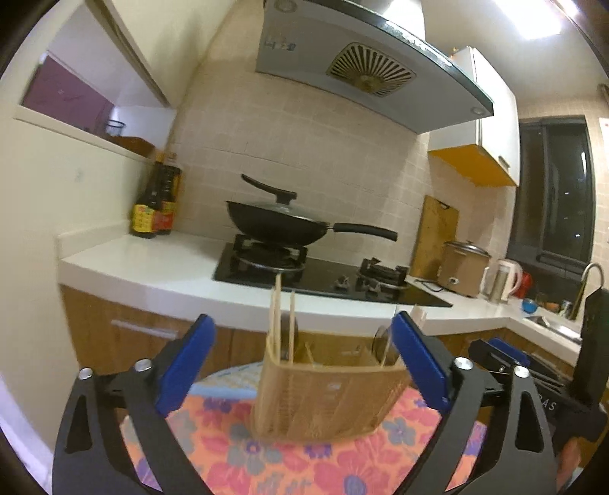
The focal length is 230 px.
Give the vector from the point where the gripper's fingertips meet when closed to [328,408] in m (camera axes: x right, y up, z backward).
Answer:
(0.027, -0.139, -0.088)

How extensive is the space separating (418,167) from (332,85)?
62.4 centimetres

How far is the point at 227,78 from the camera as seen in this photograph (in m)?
0.78

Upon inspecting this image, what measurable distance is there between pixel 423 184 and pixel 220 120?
41.85 inches

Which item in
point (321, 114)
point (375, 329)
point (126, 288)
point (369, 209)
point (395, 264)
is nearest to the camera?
point (126, 288)

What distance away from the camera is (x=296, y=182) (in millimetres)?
959

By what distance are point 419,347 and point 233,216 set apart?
1.930ft

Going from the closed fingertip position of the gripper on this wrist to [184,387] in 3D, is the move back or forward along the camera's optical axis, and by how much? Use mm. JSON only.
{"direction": "back", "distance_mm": 58}

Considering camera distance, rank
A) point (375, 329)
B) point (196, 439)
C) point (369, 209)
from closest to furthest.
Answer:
1. point (196, 439)
2. point (375, 329)
3. point (369, 209)

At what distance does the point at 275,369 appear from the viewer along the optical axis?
19.6cm

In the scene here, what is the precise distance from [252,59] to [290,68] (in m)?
0.20

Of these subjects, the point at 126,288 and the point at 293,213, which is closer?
the point at 126,288

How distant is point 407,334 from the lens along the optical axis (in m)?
0.10

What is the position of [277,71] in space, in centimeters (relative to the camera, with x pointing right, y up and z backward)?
(-11.8, 79.2, -79.2)

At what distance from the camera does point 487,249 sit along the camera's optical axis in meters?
1.14

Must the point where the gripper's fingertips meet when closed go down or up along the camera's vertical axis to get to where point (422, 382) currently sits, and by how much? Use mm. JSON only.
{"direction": "down", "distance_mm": 18}

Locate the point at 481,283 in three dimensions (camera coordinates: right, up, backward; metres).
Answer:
(0.868, -0.151, -0.897)

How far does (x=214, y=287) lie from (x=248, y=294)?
0.219ft

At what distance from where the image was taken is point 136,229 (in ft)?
1.94

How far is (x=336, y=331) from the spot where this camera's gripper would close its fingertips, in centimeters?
33.6

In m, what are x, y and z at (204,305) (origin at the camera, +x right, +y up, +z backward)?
(-0.168, -0.090, -0.363)

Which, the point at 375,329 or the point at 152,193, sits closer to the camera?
the point at 375,329

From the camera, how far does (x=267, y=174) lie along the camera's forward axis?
92.0 cm

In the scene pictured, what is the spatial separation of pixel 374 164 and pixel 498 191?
2.989 feet

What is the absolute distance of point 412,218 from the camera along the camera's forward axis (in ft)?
3.75

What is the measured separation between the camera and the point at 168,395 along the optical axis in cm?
6.0

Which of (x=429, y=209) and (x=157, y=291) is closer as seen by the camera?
(x=157, y=291)
